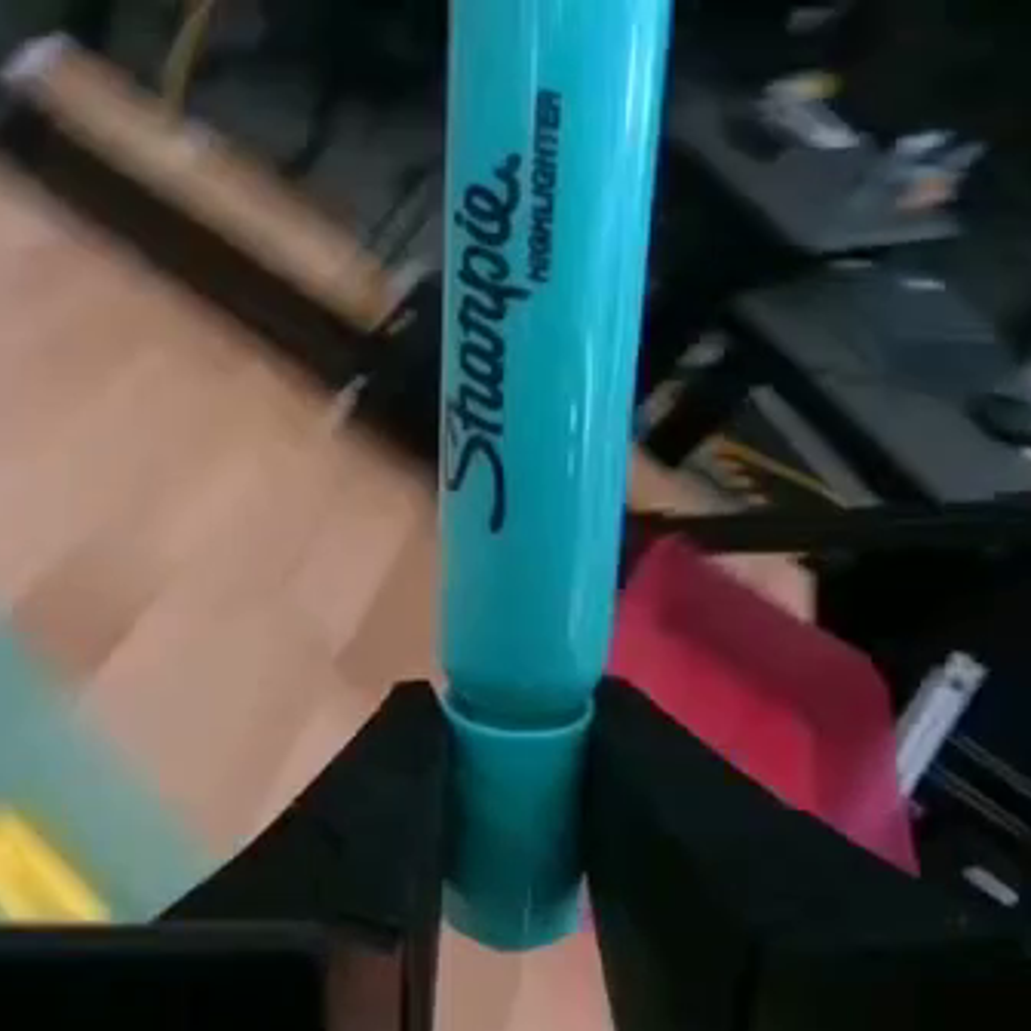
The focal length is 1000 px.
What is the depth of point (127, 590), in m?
0.491
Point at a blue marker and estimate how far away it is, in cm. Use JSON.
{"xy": [559, 59], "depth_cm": 7.5}
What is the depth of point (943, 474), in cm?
99.2
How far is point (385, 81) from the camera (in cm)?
310.7
